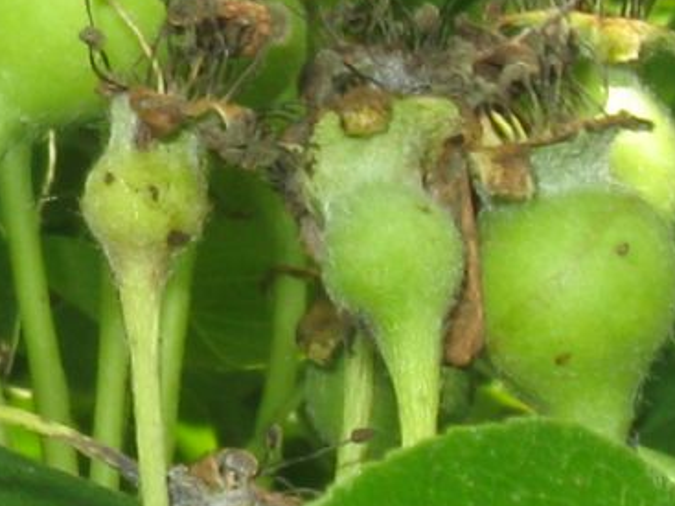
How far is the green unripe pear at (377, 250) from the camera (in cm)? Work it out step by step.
Edges: (394, 101), (407, 446)
Actual span ≈ 2.3 cm
Span in the image = √((407 - 394)² + (446 - 101)²) = 345 px
Focal length ≈ 4890 px
Depth = focal length × actual span / span in the image = 4890 × 2.3 / 345 = 32.6 cm
